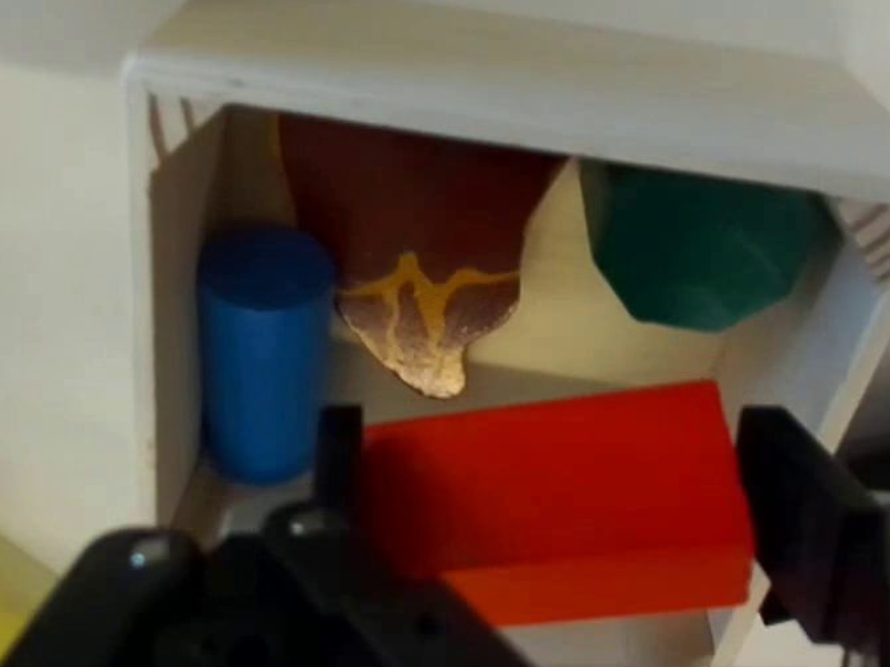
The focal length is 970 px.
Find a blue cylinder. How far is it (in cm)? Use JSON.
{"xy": [267, 366], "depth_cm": 20.4}
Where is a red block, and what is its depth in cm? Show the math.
Pixel: (560, 533)
Endpoints: (539, 402), (568, 621)
Apparent size = √((568 − 539)² + (621 − 402)²) = 221 px
Physical size ≈ 3.5 cm
Distance = focal length × physical size ÷ apparent size = 970 × 3.5 ÷ 221 = 15.4 cm
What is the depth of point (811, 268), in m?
0.192
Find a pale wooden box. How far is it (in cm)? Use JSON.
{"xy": [533, 89], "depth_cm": 16.3}
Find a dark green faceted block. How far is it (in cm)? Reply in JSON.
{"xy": [699, 248], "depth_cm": 18.0}
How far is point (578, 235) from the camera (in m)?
0.221
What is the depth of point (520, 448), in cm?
15.7
